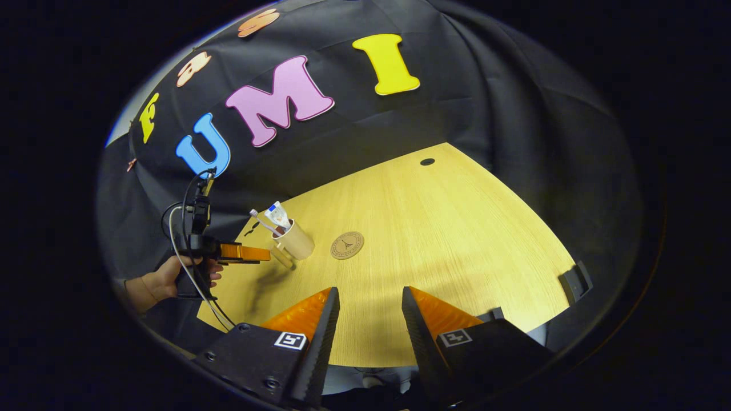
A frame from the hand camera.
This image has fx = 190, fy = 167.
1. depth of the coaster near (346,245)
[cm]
I'd estimate 42.1 centimeters.
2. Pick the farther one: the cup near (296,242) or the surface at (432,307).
The cup near (296,242) is further.
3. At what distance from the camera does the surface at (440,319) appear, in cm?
Depth: 8.6 centimeters.
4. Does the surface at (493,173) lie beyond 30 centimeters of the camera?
yes
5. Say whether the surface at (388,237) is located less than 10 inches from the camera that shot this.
no
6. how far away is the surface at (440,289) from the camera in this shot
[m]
About 0.239 meters from the camera.
